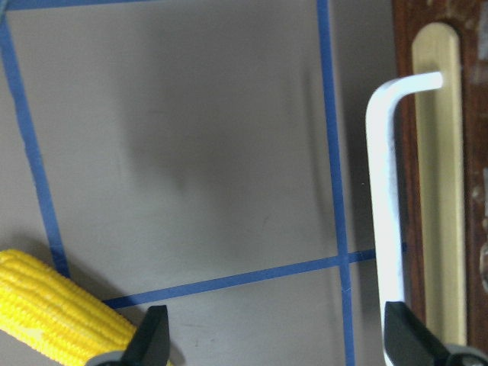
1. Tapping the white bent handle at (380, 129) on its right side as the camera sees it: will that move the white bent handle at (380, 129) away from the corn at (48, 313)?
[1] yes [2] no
[2] no
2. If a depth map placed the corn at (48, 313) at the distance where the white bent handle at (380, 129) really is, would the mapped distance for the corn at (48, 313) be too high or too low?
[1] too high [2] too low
[2] too low
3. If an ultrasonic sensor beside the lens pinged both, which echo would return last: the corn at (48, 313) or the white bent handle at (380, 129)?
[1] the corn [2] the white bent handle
[1] the corn
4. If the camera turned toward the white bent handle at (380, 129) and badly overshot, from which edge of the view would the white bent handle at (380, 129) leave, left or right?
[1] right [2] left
[2] left
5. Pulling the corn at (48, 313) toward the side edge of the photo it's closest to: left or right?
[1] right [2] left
[2] left
